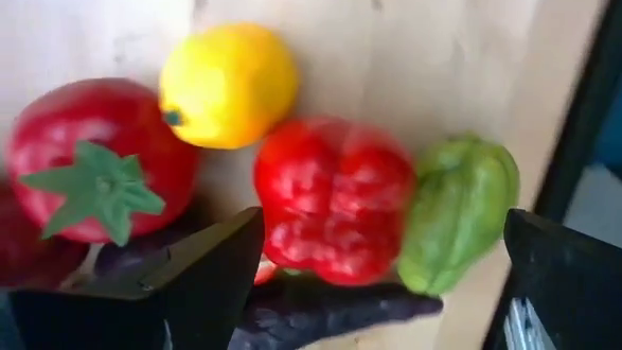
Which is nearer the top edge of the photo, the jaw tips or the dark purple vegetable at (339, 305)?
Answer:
The jaw tips
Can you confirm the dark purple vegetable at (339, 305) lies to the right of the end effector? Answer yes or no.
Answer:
No
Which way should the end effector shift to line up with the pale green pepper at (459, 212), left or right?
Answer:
Right
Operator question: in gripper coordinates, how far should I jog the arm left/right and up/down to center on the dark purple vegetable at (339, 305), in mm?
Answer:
12 mm to the left, 100 mm down
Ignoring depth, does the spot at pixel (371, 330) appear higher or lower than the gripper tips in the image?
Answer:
Lower
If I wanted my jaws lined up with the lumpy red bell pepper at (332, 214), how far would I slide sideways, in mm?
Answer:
15 mm to the left
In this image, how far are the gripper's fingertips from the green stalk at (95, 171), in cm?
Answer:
11 cm
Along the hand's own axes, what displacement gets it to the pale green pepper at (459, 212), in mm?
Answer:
54 mm to the right, 35 mm down, 72 mm forward
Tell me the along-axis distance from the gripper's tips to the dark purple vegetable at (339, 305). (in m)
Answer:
0.07 m
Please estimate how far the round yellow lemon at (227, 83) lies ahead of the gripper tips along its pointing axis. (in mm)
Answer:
44 mm
